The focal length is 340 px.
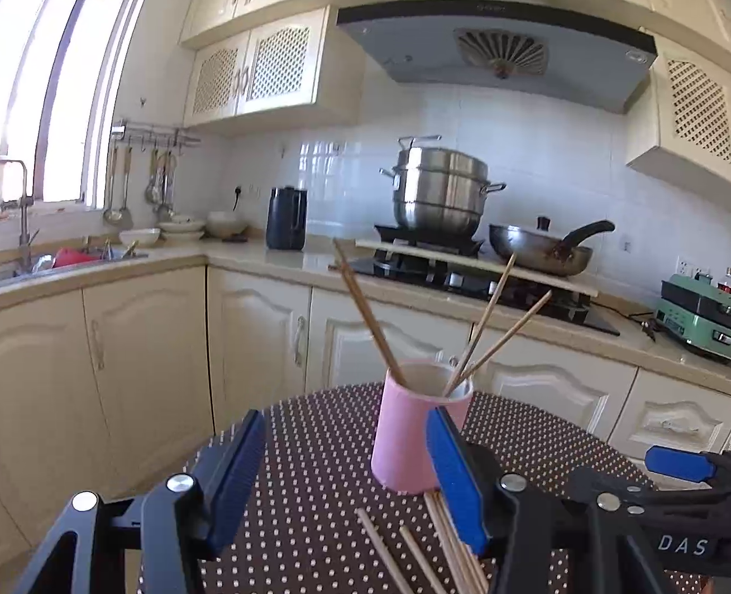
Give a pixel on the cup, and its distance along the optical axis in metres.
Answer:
(409, 435), 0.277 metres

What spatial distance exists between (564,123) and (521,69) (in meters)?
0.268

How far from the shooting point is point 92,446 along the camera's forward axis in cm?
66.7

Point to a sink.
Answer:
[34, 268]

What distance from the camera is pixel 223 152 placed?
1.580m

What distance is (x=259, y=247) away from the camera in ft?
4.044

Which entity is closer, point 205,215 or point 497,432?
point 497,432

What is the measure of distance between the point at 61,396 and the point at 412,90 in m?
1.572

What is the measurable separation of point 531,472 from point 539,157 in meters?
1.122

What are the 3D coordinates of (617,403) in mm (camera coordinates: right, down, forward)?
(574, 222, 593)

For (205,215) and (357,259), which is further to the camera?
(205,215)

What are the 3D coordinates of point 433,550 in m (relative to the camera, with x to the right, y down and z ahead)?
(0.060, 0.205, 0.222)

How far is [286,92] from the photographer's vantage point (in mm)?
1088

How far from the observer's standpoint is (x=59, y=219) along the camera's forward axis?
899 millimetres

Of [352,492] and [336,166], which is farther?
[336,166]

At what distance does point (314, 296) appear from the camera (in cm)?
87.0

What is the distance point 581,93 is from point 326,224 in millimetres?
1201

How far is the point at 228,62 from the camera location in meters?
1.172

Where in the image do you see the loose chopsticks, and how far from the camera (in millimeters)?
(453, 558), 210 millimeters

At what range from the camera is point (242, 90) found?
1.167 metres
